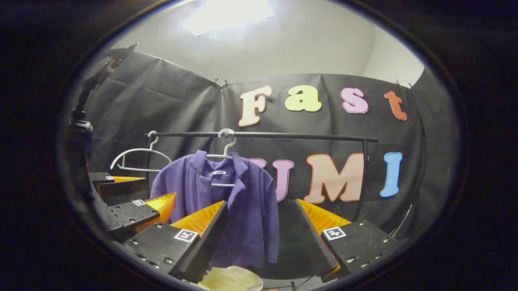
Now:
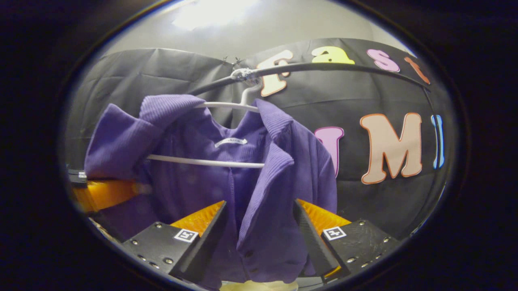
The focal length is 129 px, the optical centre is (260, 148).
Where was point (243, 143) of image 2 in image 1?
[224, 173]
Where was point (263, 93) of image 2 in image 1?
[240, 124]
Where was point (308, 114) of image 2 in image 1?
[271, 148]
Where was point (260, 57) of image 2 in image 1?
[246, 87]
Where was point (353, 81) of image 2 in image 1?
[314, 123]
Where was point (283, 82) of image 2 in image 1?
[257, 117]
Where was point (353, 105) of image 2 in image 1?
[306, 145]
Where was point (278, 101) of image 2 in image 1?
[250, 133]
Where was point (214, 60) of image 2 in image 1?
[206, 81]
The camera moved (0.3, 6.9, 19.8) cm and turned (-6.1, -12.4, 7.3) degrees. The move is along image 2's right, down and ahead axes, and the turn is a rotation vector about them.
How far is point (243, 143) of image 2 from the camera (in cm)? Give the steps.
Same point in image 1: (224, 173)
Lens distortion: too large to triangulate
Estimated depth ≈ 20.6 cm
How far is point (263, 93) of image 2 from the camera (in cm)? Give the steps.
Same point in image 1: (240, 124)
Lens distortion: too large to triangulate
Estimated depth ≈ 68.1 cm
